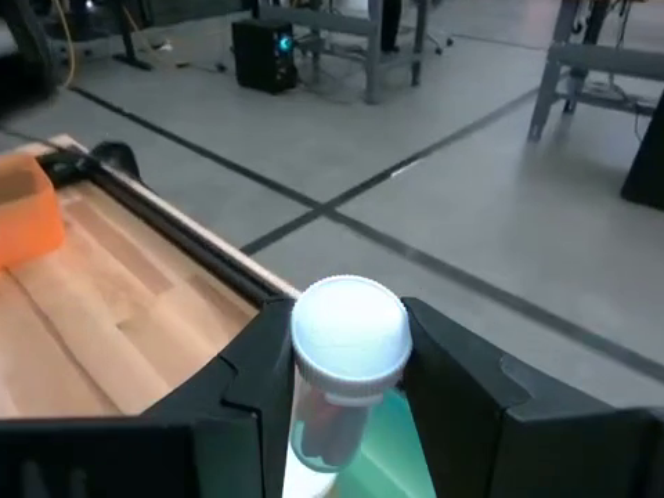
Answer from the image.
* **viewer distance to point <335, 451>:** 0.108 metres
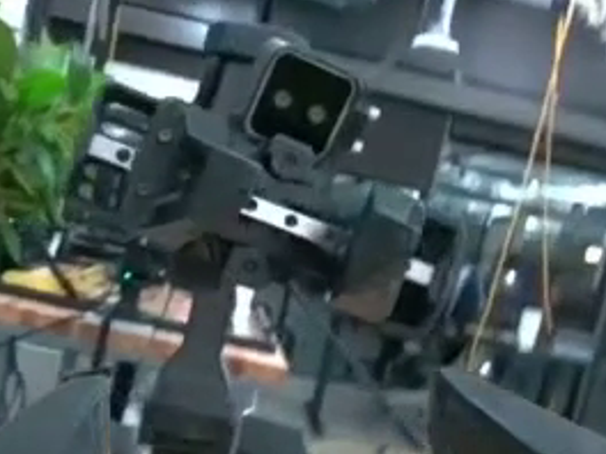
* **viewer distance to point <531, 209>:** 4.868 metres
